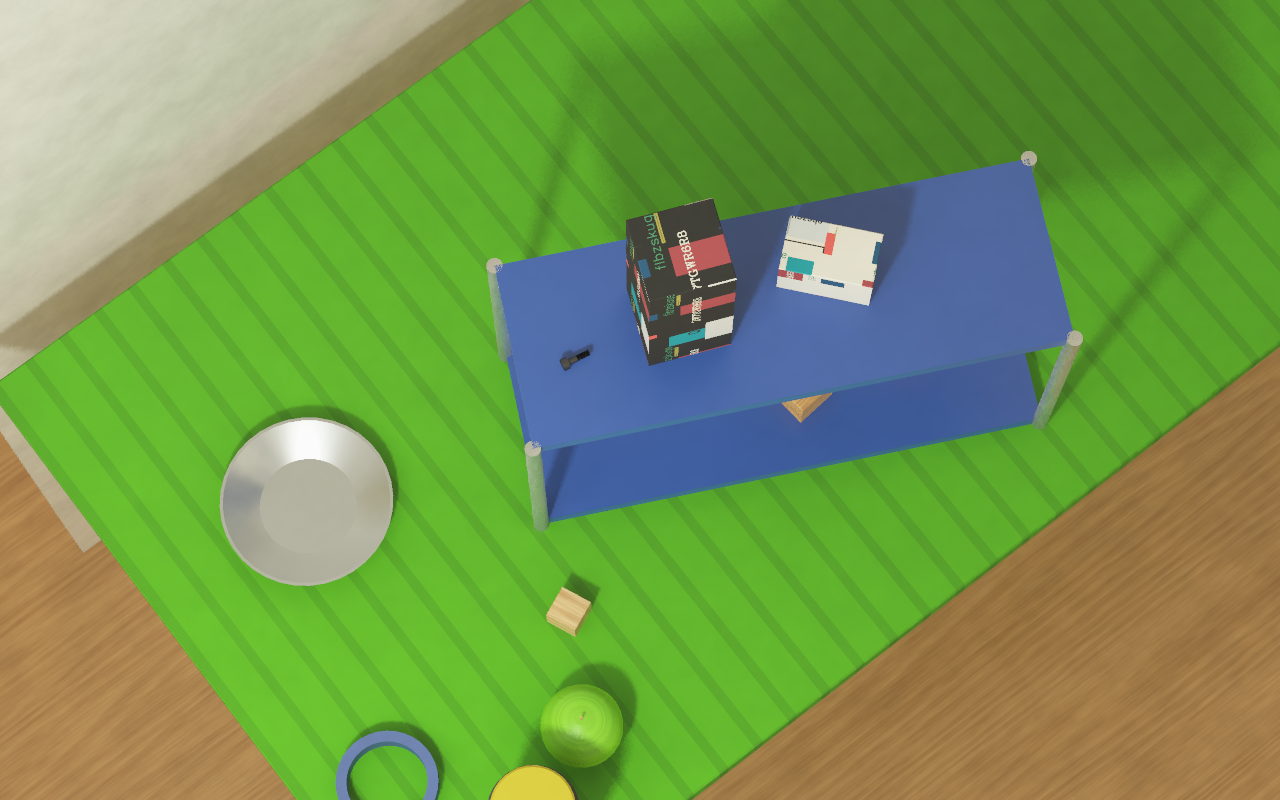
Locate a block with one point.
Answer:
(568, 611)

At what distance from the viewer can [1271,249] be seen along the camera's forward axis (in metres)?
3.425

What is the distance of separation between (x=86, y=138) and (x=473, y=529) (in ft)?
1.713

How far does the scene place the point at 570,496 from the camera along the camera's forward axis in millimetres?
3341

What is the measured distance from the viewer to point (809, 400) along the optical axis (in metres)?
3.323

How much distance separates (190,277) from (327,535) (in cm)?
29.6

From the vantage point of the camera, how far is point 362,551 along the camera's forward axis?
332.4cm

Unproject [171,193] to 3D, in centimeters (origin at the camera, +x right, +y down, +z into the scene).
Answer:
(-47.1, -20.7, 350.1)

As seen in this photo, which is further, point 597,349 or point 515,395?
point 515,395

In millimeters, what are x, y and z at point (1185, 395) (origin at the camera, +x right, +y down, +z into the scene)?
(530, -4, 3385)

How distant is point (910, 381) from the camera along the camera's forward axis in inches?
132.75

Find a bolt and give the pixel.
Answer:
(573, 360)

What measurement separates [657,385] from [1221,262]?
65.8cm

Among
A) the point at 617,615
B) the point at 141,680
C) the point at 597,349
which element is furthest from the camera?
the point at 141,680

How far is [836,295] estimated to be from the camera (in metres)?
3.101

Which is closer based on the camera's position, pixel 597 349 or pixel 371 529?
pixel 597 349

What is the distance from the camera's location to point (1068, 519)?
4.316 m

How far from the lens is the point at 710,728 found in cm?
329.7

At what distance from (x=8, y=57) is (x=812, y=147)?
853mm
